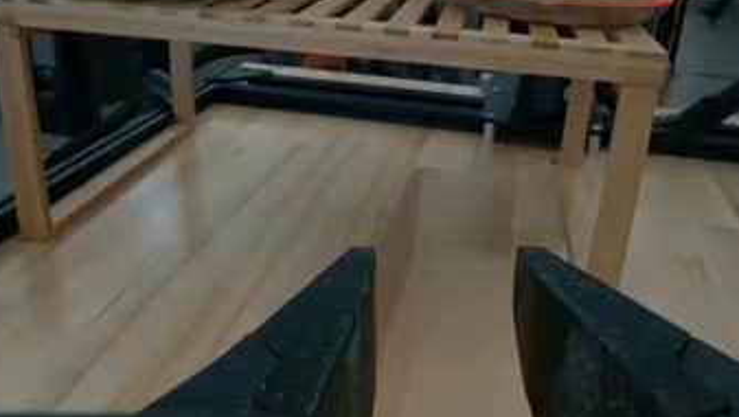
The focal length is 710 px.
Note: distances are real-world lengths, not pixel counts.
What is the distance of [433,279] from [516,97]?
335mm

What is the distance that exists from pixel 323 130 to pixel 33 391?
1.393 feet

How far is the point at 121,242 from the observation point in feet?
1.655

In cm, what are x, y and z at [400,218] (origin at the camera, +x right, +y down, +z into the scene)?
(2.4, 0.7, 55.8)

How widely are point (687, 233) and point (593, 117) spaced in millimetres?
233

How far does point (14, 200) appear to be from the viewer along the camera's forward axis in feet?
1.686

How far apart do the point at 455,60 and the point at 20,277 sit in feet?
0.996

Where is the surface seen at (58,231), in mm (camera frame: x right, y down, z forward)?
(-221, 16, 513)

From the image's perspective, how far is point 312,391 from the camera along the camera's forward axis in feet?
0.213

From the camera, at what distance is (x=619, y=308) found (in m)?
0.083

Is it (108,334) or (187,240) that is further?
(187,240)

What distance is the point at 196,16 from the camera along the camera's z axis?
0.408m

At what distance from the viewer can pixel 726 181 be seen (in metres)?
0.659

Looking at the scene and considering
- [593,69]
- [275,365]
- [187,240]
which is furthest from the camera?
[187,240]

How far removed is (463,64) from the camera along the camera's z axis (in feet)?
1.272

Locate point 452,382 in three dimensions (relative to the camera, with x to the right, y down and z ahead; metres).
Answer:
(0.044, 0.092, 0.381)

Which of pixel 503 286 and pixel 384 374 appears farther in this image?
pixel 503 286

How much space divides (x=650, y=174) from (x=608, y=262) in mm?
280

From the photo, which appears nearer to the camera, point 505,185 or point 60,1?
point 60,1

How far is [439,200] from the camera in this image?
59.2 centimetres

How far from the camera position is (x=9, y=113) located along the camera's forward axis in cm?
46.5

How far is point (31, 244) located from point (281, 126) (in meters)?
0.303

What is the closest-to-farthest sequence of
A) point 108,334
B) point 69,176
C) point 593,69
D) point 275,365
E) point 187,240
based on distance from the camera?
point 275,365, point 593,69, point 108,334, point 187,240, point 69,176
